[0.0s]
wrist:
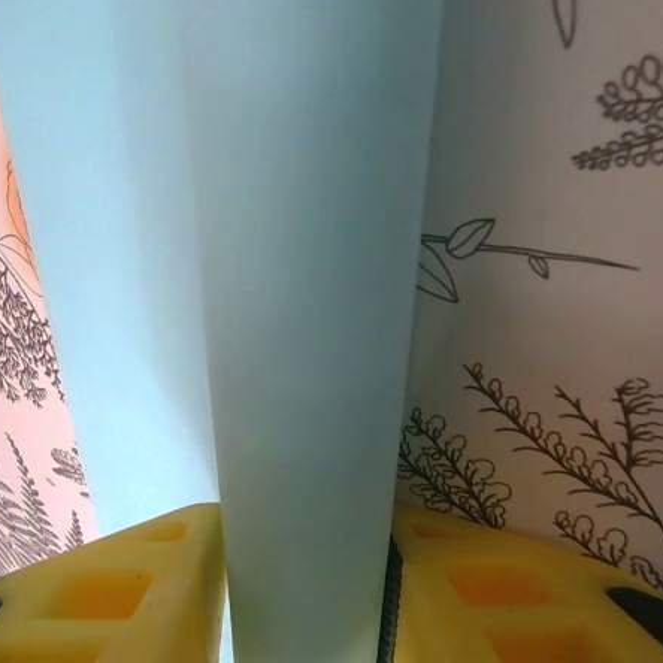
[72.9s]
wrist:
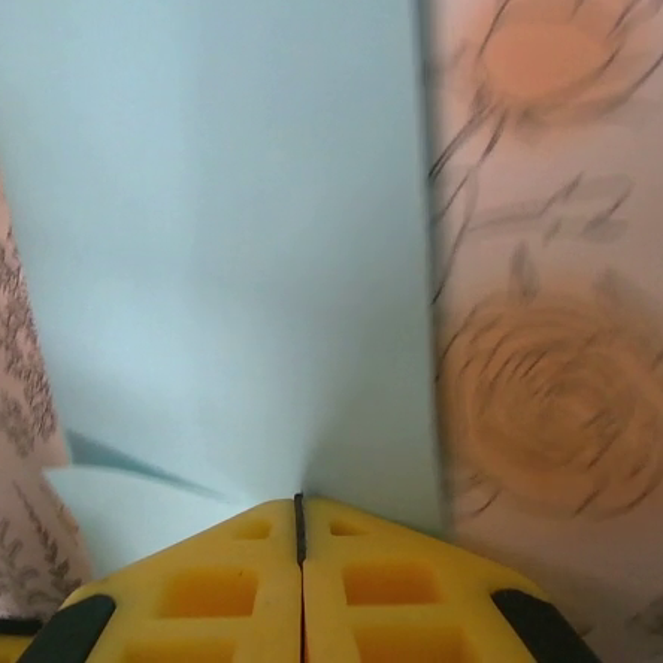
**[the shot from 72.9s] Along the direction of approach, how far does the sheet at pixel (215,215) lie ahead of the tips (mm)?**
approximately 20 millimeters

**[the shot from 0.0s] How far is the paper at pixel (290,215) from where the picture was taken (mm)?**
approximately 59 millimeters

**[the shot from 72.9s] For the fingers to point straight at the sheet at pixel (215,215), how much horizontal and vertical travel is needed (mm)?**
left: 13 millimeters, up: 46 millimeters

